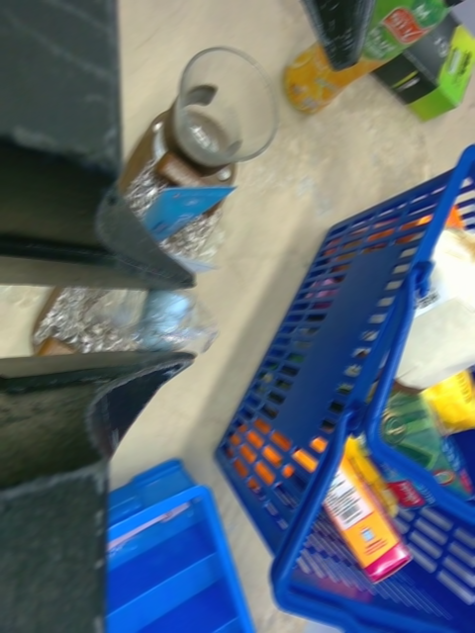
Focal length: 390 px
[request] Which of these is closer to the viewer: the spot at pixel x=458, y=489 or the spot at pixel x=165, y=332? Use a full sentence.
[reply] Looking at the spot at pixel x=458, y=489 and the spot at pixel x=165, y=332, the camera sits closer to the spot at pixel x=165, y=332.
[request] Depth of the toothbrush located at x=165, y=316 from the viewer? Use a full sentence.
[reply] From the viewpoint of this photo, the toothbrush located at x=165, y=316 is 0.128 m away.
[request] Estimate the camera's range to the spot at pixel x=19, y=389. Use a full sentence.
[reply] As far as I can tell, the spot at pixel x=19, y=389 is 0.068 m from the camera.
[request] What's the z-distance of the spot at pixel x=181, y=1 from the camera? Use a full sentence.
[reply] The spot at pixel x=181, y=1 appears at a camera distance of 0.406 m.
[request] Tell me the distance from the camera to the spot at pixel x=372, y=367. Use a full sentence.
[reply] The depth at the spot at pixel x=372, y=367 is 0.285 m.
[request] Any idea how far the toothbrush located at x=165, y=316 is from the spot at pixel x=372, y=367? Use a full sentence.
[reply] As the crow flies, the toothbrush located at x=165, y=316 to the spot at pixel x=372, y=367 is 0.203 m.
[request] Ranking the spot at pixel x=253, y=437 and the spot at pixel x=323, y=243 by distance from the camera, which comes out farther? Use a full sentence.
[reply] Ranking the spot at pixel x=253, y=437 and the spot at pixel x=323, y=243 by depth, the farther comes out as the spot at pixel x=323, y=243.
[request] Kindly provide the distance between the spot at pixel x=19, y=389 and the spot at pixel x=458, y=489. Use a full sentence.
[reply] The straight-line distance between the spot at pixel x=19, y=389 and the spot at pixel x=458, y=489 is 0.461 m.
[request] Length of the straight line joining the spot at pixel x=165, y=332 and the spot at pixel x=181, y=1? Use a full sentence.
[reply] Taking depth into account, the spot at pixel x=165, y=332 and the spot at pixel x=181, y=1 are 0.443 m apart.
